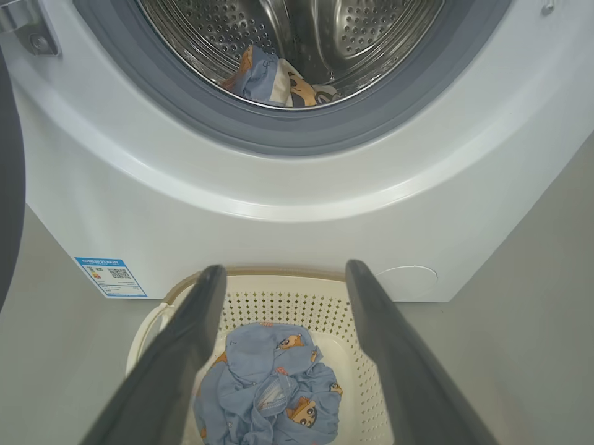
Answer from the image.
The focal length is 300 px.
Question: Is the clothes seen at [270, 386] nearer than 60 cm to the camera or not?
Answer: Yep

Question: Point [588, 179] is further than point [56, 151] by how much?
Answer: Approximately 47.2 cm

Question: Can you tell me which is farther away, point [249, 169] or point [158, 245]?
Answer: Point [158, 245]

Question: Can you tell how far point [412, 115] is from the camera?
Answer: Approximately 26.7 cm

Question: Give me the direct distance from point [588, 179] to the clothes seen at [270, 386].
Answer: Approximately 88.8 cm

